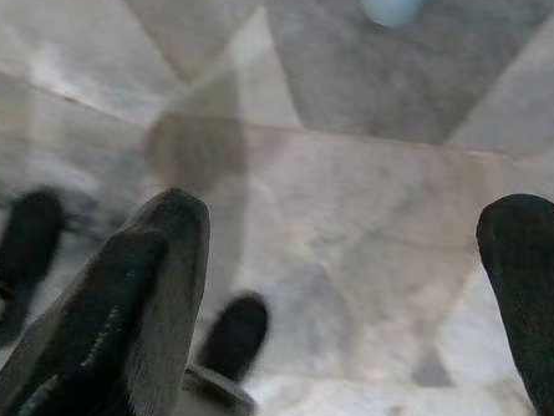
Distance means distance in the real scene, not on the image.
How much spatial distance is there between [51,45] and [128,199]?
22.9 centimetres

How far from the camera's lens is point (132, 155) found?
667 mm

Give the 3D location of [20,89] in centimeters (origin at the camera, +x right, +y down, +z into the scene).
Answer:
(-33.3, -15.6, 66.8)

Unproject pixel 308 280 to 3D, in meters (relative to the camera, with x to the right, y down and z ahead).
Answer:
(0.041, 0.093, 0.664)

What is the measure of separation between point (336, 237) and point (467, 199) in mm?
182

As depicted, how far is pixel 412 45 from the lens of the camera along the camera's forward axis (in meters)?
0.67

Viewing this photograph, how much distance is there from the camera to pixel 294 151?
2.185 feet

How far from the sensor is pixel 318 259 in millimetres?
664

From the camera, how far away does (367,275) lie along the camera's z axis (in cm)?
66.3

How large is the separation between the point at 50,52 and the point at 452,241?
58.4 cm

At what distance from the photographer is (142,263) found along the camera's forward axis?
0.231 ft

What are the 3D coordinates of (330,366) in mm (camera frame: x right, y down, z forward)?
(69, 203, 662)

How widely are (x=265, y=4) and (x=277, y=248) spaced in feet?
1.07

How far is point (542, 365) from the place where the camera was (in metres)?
0.08

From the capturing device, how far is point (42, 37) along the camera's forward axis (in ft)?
2.20

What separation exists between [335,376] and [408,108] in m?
0.36

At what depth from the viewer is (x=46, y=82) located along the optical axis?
0.67m

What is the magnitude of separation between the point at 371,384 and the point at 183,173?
365 millimetres
